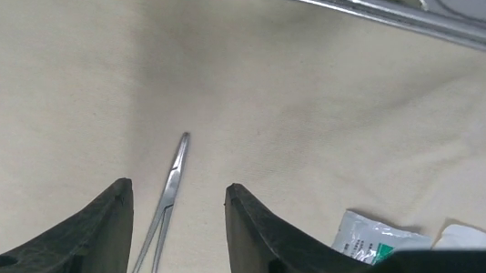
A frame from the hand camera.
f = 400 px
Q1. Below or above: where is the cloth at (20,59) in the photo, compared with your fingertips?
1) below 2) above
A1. 2

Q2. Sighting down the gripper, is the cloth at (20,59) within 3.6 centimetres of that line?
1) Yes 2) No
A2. 2

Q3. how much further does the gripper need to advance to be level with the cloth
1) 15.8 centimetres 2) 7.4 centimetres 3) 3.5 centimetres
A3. 2

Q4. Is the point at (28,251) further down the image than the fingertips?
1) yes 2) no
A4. 1

